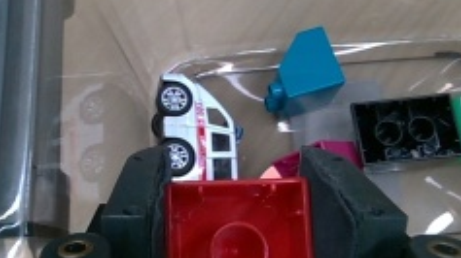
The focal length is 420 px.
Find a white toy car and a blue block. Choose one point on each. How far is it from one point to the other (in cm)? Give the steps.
White toy car: at (199, 127), depth ≈ 19.2 cm
Blue block: at (310, 68), depth ≈ 20.2 cm
Difference in the image plane ≈ 6.0 cm
Depth difference = 20.2 − 19.2 = 1.0 cm
Total distance = √(difference in the image plane² + depth difference²) = √(6.0² + 1.0²) = 6.1 cm
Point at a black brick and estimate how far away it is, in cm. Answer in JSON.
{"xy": [407, 130], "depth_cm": 20.4}
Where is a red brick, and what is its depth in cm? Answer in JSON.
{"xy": [238, 253], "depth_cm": 8.8}
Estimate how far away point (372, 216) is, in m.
0.072
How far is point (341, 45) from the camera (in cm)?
24.2
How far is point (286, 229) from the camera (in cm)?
9.0
